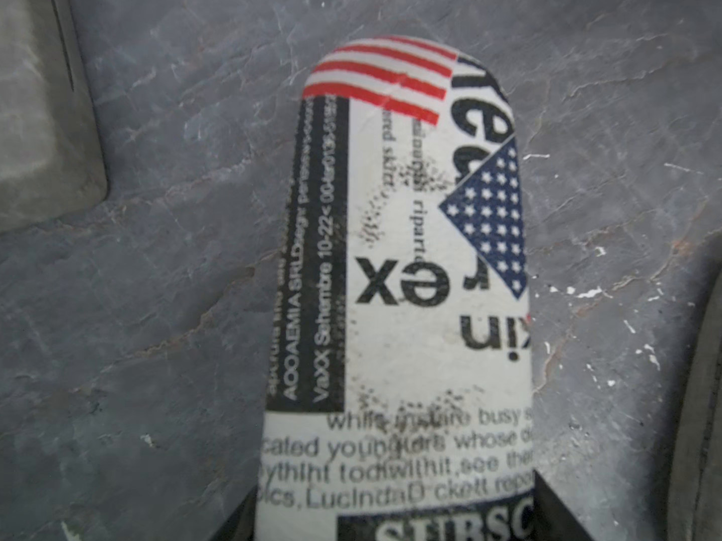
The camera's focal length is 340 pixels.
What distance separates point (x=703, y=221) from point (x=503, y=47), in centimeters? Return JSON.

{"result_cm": 14.6}

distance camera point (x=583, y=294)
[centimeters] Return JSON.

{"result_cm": 15.8}

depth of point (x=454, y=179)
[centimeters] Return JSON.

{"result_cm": 8.4}

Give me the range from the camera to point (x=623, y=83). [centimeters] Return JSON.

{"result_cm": 18.5}

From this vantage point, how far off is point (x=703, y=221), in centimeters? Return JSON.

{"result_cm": 16.6}

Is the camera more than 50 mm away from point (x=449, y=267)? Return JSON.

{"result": true}

